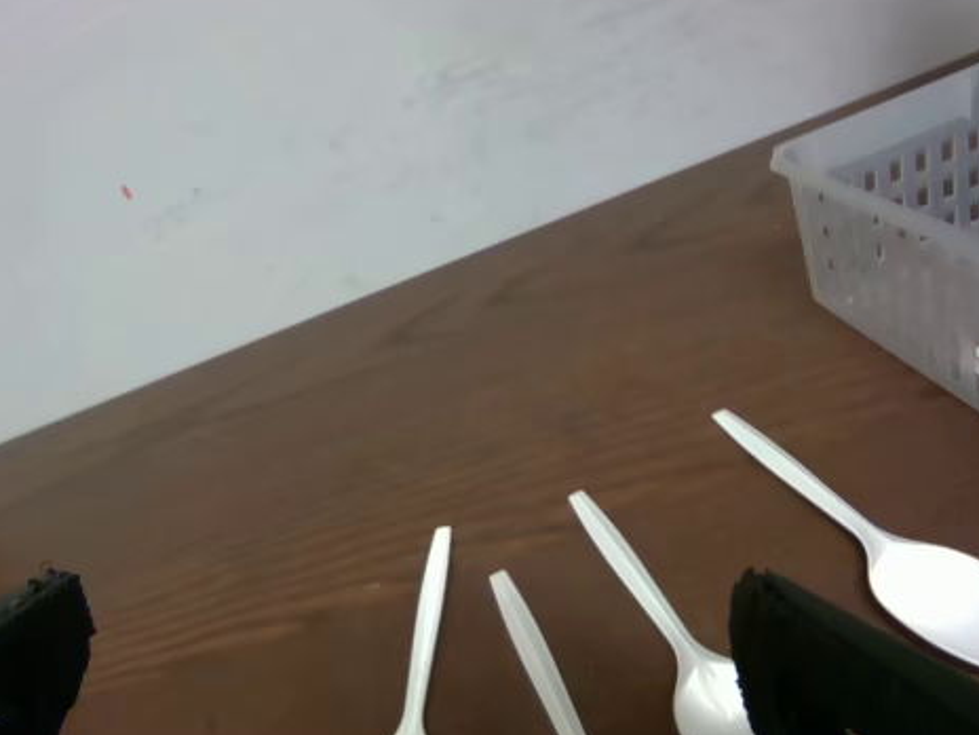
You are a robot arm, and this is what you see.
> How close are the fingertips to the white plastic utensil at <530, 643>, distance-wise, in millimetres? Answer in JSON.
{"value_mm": 201}
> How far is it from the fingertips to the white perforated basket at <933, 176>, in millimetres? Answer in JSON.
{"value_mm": 399}
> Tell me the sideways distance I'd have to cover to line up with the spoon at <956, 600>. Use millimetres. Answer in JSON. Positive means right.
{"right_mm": 180}
